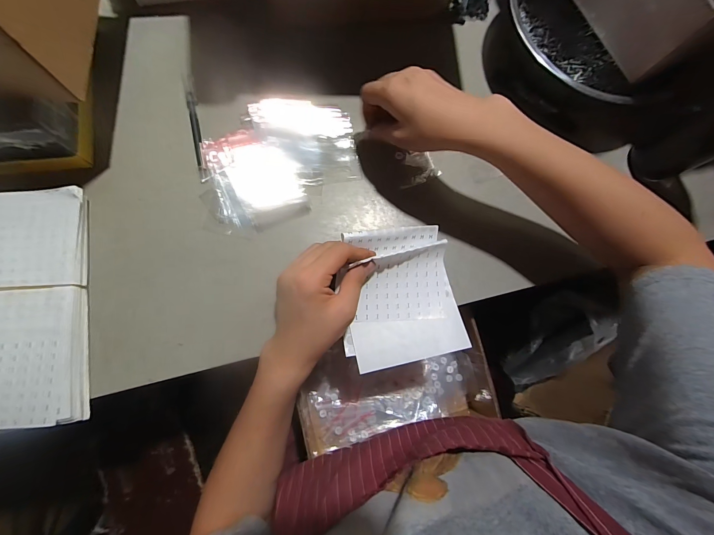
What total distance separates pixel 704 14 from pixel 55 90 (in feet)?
1.98

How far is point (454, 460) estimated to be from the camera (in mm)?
279

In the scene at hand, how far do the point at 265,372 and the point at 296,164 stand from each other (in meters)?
0.24

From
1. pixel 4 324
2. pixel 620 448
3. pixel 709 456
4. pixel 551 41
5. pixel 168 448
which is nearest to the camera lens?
pixel 709 456

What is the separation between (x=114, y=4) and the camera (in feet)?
1.34

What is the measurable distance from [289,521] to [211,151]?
38.3cm

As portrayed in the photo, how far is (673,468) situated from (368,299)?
260 mm

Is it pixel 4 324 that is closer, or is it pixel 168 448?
pixel 4 324

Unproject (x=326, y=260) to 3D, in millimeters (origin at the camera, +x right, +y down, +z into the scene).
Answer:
(-28, -7, 291)

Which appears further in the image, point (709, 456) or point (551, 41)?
point (551, 41)

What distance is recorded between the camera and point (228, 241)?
1.185 ft

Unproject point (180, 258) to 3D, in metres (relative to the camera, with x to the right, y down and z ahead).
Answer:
(-0.194, -0.010, 0.350)

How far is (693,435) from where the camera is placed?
207 mm

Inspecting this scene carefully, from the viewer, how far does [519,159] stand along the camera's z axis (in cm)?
29.4

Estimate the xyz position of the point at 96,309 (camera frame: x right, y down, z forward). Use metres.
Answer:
(-0.278, 0.045, 0.339)

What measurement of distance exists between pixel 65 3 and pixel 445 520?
52.8 centimetres

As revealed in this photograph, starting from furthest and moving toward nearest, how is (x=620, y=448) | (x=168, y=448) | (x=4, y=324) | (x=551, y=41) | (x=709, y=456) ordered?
(x=168, y=448) > (x=551, y=41) > (x=4, y=324) > (x=620, y=448) > (x=709, y=456)

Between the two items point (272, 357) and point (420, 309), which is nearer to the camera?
point (272, 357)

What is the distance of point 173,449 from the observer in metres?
0.59

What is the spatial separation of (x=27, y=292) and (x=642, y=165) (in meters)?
0.76

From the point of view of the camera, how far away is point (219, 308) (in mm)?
349

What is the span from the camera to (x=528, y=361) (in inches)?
29.38

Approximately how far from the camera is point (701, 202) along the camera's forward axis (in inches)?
17.06
